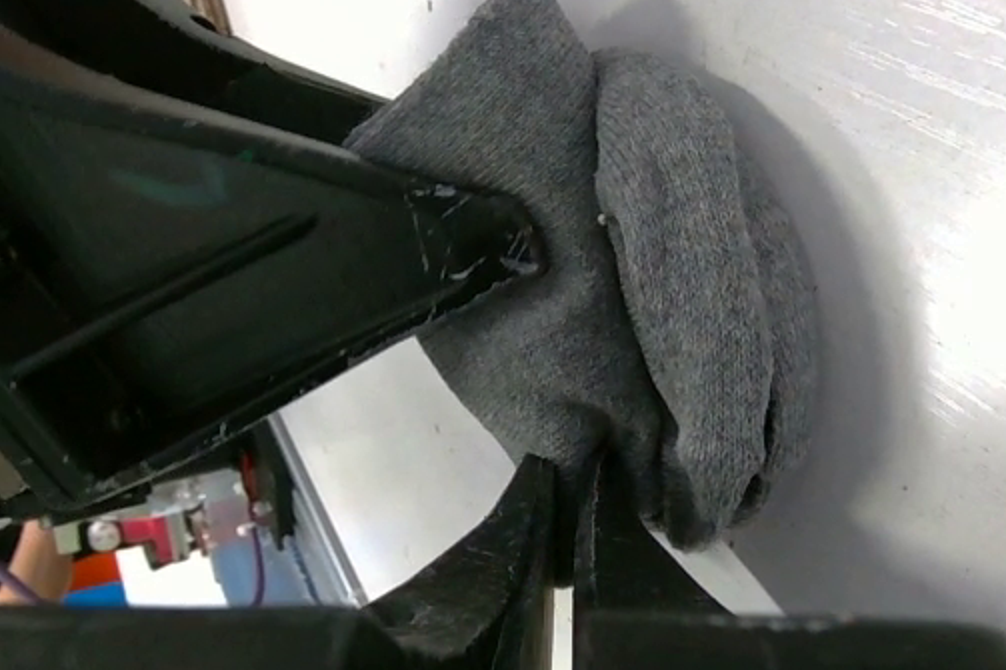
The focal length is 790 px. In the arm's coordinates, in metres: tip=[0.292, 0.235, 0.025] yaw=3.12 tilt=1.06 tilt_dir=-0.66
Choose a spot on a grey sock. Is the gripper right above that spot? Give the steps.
Grey sock: pixel (653, 339)
Where the gripper would land: (652, 445)
Error right in the picture ≈ 0.022 m
Error up in the picture ≈ 0.030 m
Picture right, in the arm's axes = (cos(yaw), sin(yaw)) = (cos(3.12), sin(3.12)) = (-1.000, 0.022)
Picture up, in the arm's axes = (-sin(yaw), cos(yaw)) = (-0.022, -1.000)
Move = error right × picture right + error up × picture up = 0.022 × (-1.000, 0.022) + 0.030 × (-0.022, -1.000) = (-0.023, -0.030) m
Target = tip + move = (0.292, 0.235) + (-0.023, -0.030) = (0.269, 0.205) m
Distance to move = √((-0.023)² + (-0.030)²) = 0.038 m
Lined up (within 0.02 m)? 0.038 ≥ 0.02, so no
